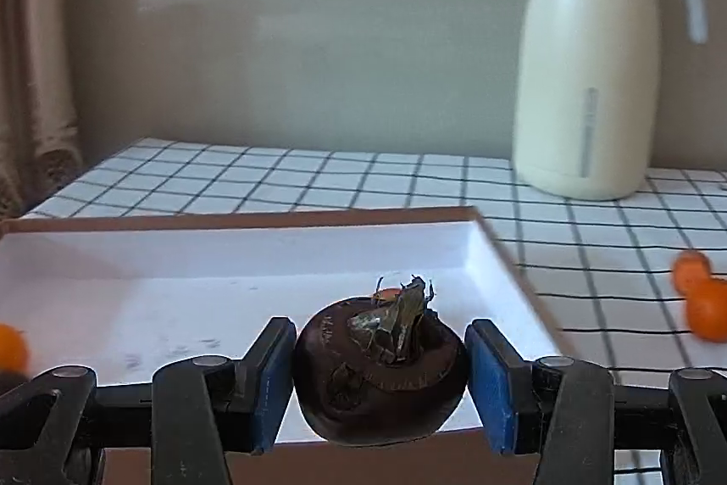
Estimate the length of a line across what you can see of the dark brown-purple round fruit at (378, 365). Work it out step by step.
Physical size: about 3.3 cm
Endpoints: (357, 297), (403, 441)
Size in the image = sqrt((403 - 357)^2 + (441 - 297)^2) = 151 px
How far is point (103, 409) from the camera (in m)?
0.090
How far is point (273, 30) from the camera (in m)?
0.689
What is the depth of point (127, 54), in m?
0.723
